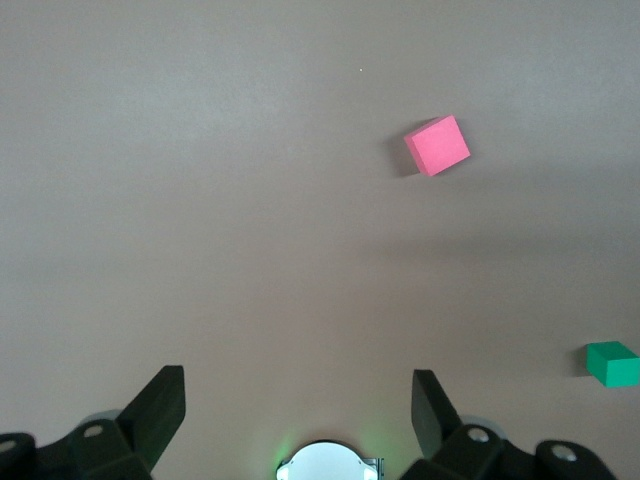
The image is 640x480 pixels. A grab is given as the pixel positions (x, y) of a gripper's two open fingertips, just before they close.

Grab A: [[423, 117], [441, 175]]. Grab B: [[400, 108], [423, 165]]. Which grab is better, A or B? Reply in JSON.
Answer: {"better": "A", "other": "finger_hits_object"}

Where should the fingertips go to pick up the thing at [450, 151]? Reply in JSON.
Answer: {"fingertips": [[408, 159], [462, 131]]}

